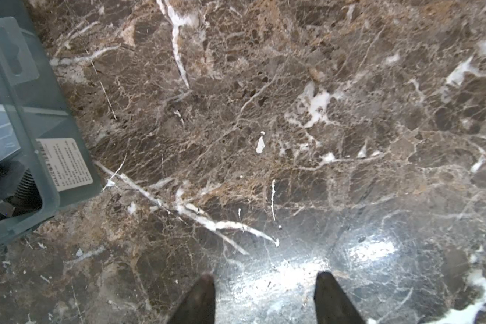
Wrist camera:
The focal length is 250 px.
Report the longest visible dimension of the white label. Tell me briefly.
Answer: close to 0.035 m
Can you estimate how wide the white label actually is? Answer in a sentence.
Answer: My estimate is 0.024 m.
